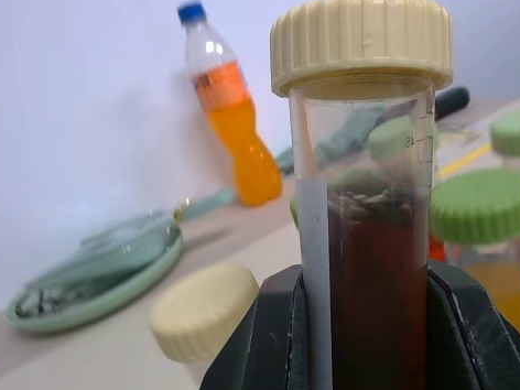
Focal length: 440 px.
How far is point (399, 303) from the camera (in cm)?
7.7
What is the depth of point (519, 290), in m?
0.15
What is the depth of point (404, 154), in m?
0.07
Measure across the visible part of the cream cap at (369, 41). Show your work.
Actual size ≈ 3.1 cm
Endpoints: (270, 46), (450, 38)
Apparent size = √((450 − 270)² + (46 − 38)²) = 180 px
